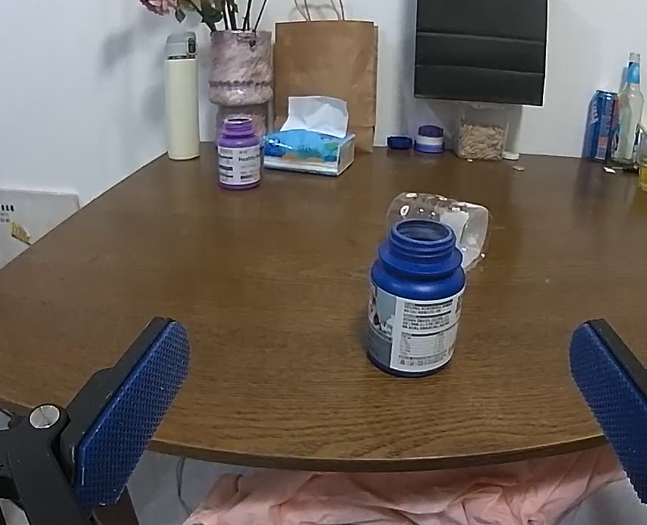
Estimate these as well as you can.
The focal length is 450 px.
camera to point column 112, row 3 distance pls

84.7cm

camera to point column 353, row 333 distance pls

35.1cm

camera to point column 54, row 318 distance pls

34.6cm

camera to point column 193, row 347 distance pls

33.2cm

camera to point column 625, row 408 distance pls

7.4cm

